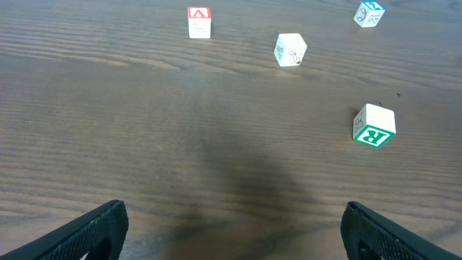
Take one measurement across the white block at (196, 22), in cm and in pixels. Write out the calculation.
True span ≈ 2.9 cm
Edges: (188, 22), (210, 22)
Apparent span = 210 - 188 = 22 px
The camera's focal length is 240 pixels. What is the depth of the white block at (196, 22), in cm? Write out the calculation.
Distance from the camera = focal length * true span / apparent span = 240 * 2.9 / 22 = 31.6 cm
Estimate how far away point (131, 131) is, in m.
0.233
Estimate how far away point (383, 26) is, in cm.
41.1
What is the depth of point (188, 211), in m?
0.194
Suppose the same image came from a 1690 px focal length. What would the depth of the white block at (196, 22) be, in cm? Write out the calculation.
Distance from the camera = focal length * true span / apparent span = 1690 * 2.9 / 22 = 222.8 cm
